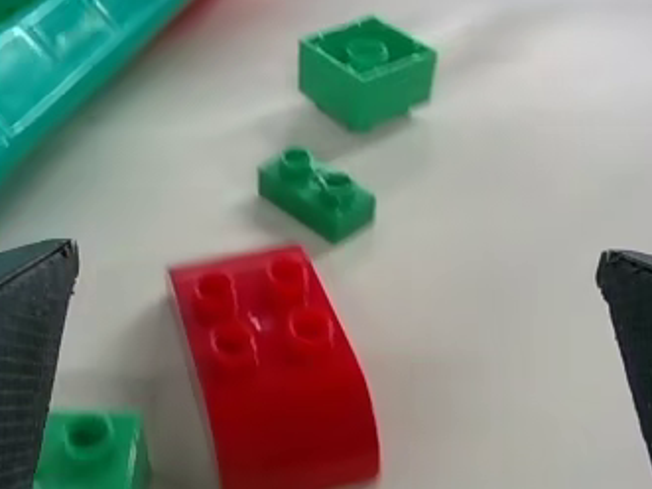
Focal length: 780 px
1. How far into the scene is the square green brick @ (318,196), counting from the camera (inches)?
approximately 8.1 inches
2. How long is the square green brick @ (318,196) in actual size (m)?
approximately 0.033 metres
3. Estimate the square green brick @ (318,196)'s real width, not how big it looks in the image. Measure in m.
approximately 0.016 metres
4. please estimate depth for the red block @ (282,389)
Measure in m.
approximately 0.145 metres
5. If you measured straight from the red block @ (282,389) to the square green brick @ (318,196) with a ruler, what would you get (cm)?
approximately 7.2 centimetres
